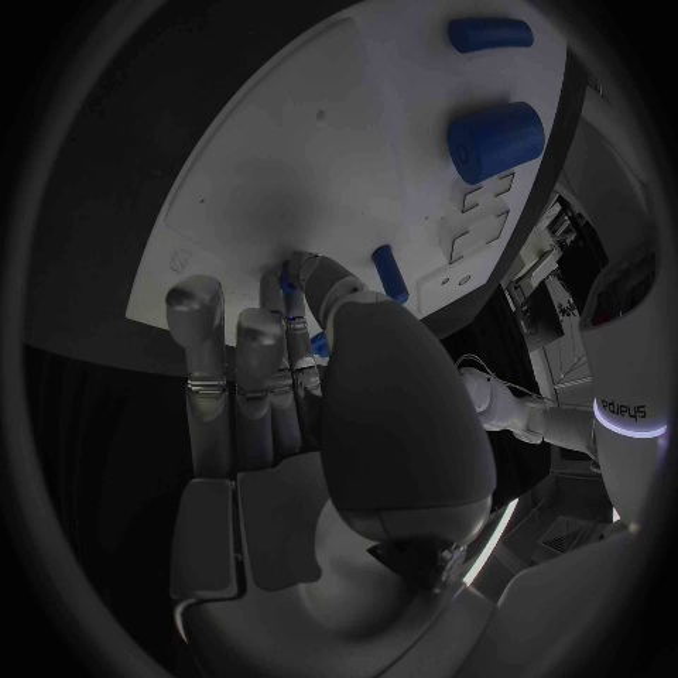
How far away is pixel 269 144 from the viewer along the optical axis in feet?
0.214

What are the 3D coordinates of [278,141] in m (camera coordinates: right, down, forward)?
(-0.025, -0.071, 0.066)

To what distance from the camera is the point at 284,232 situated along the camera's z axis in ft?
0.356

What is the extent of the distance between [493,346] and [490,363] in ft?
0.318

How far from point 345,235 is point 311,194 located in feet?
0.130

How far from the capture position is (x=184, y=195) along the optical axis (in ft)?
0.213

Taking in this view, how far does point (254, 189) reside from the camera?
0.080 m

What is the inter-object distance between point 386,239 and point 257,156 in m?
0.107

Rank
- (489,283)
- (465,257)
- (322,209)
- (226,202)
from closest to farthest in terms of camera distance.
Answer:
(226,202) → (322,209) → (465,257) → (489,283)

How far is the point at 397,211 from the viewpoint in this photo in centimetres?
12.2

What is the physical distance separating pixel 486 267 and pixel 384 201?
10.50 inches

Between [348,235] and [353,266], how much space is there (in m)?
0.031

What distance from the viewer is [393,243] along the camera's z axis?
0.148m

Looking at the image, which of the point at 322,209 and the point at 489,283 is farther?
the point at 489,283

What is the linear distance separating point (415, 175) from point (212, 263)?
14.2cm

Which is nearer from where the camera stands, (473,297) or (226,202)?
(226,202)

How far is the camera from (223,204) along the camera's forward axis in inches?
3.09

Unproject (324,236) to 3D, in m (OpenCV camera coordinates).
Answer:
(-0.007, -0.055, 0.122)

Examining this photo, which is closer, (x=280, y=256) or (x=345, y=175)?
(x=345, y=175)

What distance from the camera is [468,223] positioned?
0.130 metres

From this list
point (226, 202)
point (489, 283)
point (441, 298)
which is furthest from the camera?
point (489, 283)

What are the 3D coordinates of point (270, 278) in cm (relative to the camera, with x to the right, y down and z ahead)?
(-4.4, -3.3, 12.5)

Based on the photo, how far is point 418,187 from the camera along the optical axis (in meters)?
0.112
